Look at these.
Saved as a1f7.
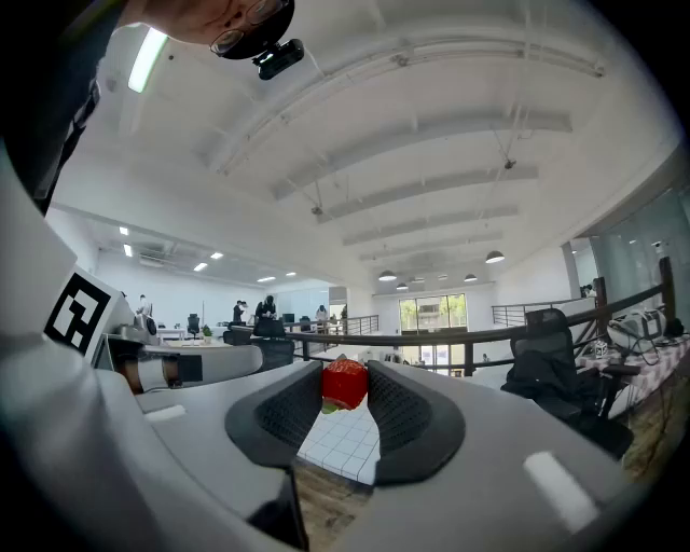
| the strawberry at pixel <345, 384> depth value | 10 centimeters. |
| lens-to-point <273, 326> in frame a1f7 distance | 154 centimeters. |
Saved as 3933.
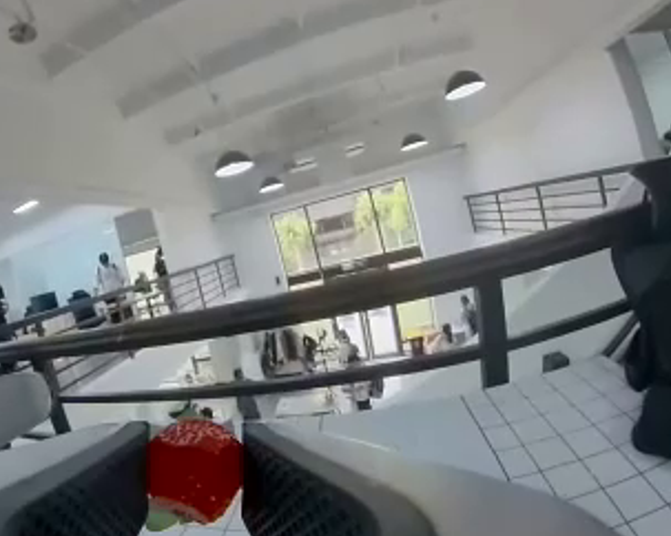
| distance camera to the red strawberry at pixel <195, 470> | 9 centimeters. |
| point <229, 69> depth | 379 centimeters. |
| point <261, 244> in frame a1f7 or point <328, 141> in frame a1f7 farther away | Point <261, 244> in frame a1f7. |
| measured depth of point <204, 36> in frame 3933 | 324 centimeters. |
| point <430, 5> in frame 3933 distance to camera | 376 centimeters. |
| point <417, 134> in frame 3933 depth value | 604 centimeters. |
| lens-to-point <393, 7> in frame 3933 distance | 370 centimeters. |
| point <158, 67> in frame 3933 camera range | 342 centimeters. |
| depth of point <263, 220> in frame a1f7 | 316 centimeters. |
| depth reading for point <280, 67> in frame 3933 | 433 centimeters. |
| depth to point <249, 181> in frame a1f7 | 247 centimeters. |
